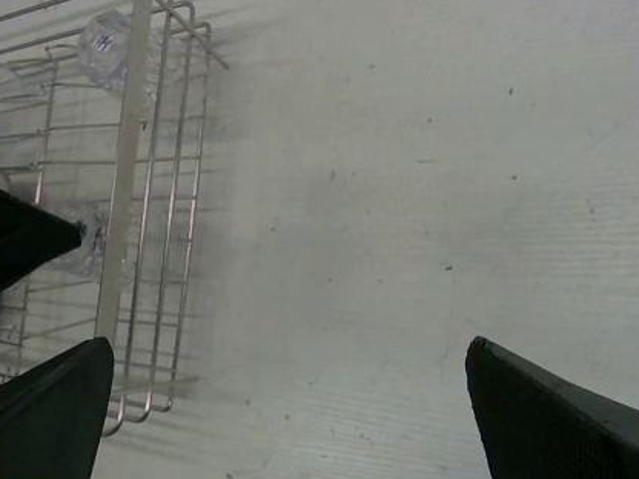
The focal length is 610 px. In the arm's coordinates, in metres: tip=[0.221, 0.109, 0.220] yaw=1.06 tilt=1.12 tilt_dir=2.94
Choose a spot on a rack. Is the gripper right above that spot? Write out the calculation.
Rack: at (122, 158)
Where the gripper would land: (495, 341)
Gap right in the picture ≈ -0.171 m
Gap up in the picture ≈ 0.100 m
Picture right, in the arm's axes = (cos(yaw), sin(yaw)) = (cos(1.06), sin(1.06)) = (0.489, 0.872)
Picture up, in the arm's axes = (-sin(yaw), cos(yaw)) = (-0.872, 0.489)
Move = gap right × picture right + gap up × picture up = -0.171 × (0.489, 0.872) + 0.100 × (-0.872, 0.489) = (-0.171, -0.100) m
Target = tip + move = (0.221, 0.109) + (-0.171, -0.100) = (0.050, 0.009) m
Length of the move = √((-0.171)² + (-0.100)²) = 0.198 m
Lined up (within 0.02 m)? 0.198 ≥ 0.02, so no
